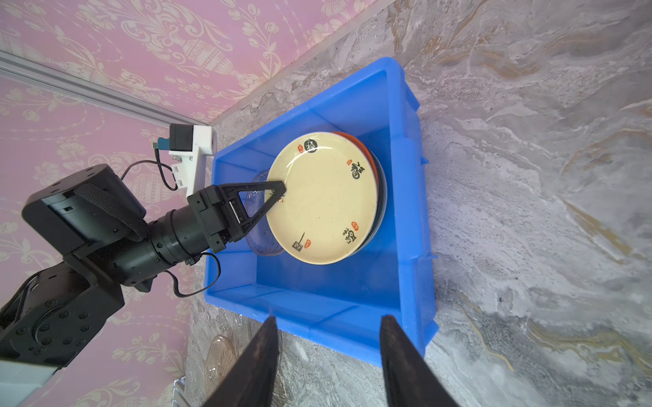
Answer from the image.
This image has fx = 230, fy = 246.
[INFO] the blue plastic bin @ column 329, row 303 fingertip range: 226mm
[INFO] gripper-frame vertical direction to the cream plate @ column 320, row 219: down
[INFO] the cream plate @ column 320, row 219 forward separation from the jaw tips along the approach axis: 198mm
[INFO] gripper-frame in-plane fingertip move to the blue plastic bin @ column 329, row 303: right 3mm, down 165mm
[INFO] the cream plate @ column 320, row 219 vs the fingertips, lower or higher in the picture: higher
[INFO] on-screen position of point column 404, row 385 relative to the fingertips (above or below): below
